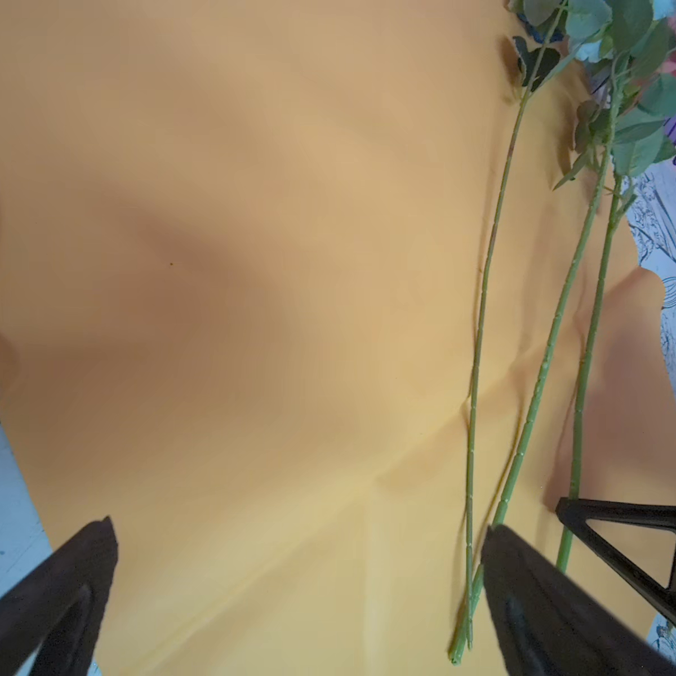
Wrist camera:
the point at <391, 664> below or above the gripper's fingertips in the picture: below
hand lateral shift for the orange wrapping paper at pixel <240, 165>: 2.4 centimeters to the left
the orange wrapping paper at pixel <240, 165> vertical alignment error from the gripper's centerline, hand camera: 7.2 centimeters up
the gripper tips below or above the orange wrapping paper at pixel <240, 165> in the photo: below
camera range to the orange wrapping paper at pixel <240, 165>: 18.4 centimeters
